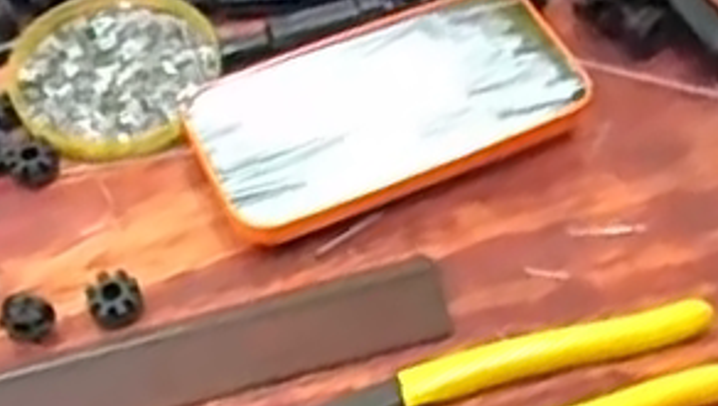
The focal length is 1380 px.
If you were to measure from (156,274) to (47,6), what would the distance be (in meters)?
0.138

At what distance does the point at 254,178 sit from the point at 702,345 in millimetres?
167

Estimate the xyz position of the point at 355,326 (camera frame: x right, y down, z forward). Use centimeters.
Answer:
(-0.1, 4.2, 47.5)

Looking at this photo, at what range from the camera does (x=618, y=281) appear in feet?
1.609

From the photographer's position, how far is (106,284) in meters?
0.483

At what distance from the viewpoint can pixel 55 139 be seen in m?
0.535

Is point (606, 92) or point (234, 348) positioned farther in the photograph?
point (606, 92)

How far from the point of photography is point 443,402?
18.20 inches

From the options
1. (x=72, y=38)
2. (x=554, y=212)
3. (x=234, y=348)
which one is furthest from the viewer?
(x=72, y=38)

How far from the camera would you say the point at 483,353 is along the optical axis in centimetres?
47.0

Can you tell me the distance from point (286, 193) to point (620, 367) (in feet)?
0.433

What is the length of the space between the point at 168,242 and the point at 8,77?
111mm

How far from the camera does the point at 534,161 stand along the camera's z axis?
0.531m

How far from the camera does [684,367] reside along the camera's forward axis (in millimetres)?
464

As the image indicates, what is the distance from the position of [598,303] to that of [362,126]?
0.114 m

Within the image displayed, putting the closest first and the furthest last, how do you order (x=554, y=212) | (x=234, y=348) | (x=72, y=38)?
(x=234, y=348) → (x=554, y=212) → (x=72, y=38)

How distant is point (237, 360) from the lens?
46.4cm

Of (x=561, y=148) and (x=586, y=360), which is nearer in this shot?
(x=586, y=360)

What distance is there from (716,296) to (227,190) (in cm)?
17.5

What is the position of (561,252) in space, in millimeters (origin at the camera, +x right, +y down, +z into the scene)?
(72, 18, 500)

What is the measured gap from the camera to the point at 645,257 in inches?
19.50

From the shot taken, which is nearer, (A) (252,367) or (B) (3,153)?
(A) (252,367)

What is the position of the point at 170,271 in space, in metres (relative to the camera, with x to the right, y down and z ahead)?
(-0.068, 0.025, 0.498)
